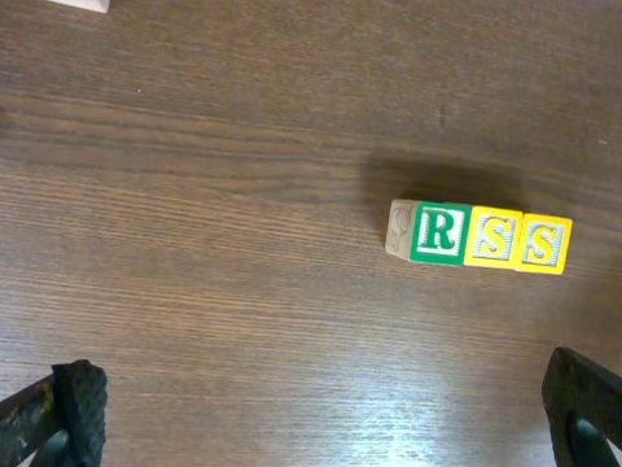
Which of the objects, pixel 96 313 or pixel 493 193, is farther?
pixel 493 193

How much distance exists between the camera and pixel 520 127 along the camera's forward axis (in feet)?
0.799

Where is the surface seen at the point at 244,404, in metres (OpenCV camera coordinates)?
(-0.036, 0.093, 0.229)

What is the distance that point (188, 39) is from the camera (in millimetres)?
201

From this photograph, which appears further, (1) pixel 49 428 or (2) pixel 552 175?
(2) pixel 552 175

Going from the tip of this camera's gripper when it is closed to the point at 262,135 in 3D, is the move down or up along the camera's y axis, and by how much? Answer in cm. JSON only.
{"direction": "up", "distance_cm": 8.3}

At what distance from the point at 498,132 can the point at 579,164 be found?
60 millimetres

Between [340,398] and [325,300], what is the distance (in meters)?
0.059

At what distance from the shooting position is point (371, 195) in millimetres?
229

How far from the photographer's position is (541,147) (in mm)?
248

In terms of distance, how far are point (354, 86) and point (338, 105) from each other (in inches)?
0.52

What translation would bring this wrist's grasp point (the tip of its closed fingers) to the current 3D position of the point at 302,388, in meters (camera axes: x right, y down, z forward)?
(-0.004, 0.053, 0.140)

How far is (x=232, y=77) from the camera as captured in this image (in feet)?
0.680

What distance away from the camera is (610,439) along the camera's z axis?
6.7 centimetres

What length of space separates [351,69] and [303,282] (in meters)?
0.115

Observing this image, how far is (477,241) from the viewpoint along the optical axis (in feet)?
0.694

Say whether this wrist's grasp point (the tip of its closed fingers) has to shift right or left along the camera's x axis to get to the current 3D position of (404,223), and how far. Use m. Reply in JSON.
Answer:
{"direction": "right", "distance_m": 0.048}

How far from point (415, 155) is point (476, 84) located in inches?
2.10

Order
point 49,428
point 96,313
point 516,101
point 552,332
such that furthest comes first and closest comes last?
point 552,332, point 516,101, point 96,313, point 49,428

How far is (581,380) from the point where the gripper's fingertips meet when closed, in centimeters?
5.4

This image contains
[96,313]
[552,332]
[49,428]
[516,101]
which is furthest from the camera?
[552,332]

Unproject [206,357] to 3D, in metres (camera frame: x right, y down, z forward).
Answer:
(-0.055, 0.065, 0.222)

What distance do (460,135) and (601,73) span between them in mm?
101

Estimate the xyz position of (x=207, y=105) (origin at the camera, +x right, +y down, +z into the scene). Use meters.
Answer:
(-0.051, -0.063, 0.207)

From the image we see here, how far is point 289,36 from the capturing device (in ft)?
0.691

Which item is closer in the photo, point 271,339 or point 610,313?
point 271,339

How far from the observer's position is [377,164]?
0.228 metres
